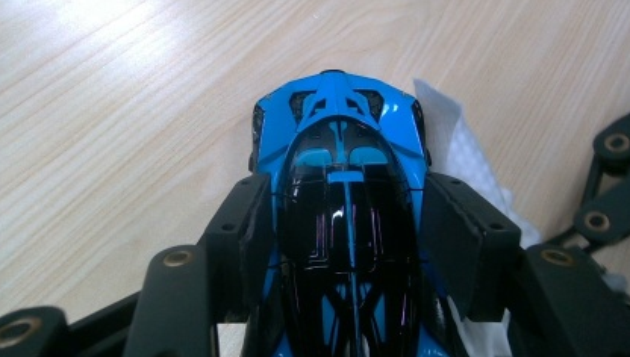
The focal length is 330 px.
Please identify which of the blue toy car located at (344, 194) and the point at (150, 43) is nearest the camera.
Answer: The blue toy car located at (344, 194)
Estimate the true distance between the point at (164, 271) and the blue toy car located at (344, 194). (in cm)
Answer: 5.0 cm
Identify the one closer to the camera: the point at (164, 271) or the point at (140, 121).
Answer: The point at (164, 271)
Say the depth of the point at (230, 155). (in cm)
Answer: 14.8 cm
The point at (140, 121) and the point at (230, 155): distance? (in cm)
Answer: 4.9 cm
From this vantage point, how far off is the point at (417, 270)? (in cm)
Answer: 8.6 cm
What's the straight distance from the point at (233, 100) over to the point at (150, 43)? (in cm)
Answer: 6.2 cm
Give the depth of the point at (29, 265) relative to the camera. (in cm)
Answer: 12.8 cm
